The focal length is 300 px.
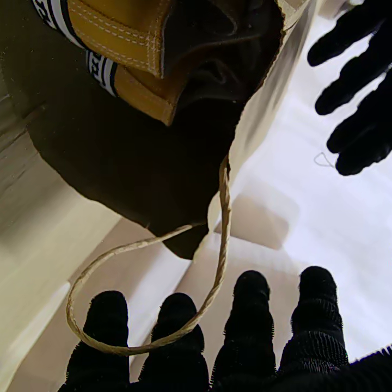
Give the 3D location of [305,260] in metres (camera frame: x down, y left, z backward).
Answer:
(0.113, -0.191, -0.493)

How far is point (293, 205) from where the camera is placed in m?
0.533

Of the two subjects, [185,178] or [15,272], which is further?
[15,272]

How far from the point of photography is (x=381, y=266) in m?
0.481

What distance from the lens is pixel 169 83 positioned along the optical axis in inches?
7.55

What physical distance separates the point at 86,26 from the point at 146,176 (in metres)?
0.113

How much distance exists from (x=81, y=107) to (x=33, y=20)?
7.1 cm

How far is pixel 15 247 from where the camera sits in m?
0.299

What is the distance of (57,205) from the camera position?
314mm

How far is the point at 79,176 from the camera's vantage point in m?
0.233

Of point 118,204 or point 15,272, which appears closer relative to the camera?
point 118,204

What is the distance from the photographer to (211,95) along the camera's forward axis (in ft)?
0.791

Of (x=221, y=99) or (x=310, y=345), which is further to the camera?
(x=221, y=99)

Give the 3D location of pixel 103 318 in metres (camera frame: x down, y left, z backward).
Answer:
(0.042, 0.031, -0.108)

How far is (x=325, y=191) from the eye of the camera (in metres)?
0.541

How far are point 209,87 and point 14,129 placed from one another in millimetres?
133
